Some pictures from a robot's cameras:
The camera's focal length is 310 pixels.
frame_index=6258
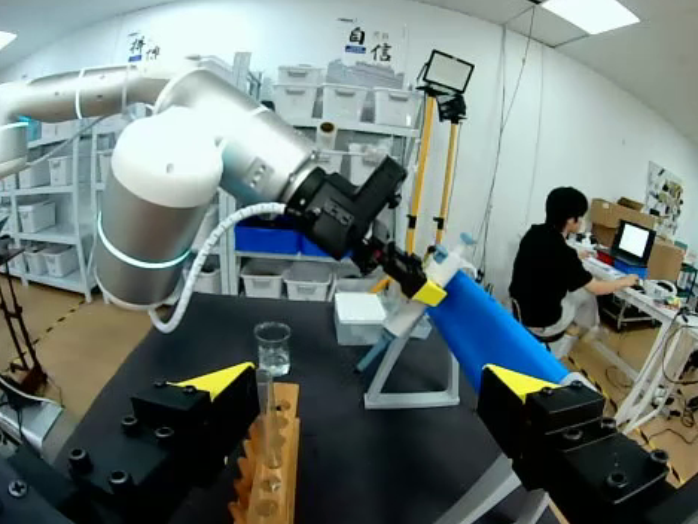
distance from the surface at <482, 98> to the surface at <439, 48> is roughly 1.9 ft
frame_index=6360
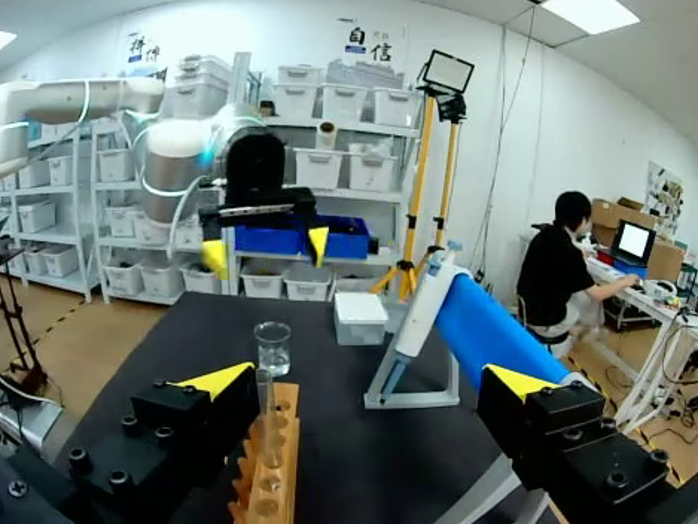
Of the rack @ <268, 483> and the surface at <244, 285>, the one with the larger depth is the surface at <244, 285>.
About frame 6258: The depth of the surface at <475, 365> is 0.8 ft.
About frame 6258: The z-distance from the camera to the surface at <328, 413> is 1.5 ft.
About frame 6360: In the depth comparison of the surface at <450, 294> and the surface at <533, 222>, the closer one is the surface at <450, 294>.
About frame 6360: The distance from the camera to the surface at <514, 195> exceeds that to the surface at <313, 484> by 7.1 ft.
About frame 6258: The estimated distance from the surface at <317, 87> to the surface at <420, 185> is 3.0 ft.
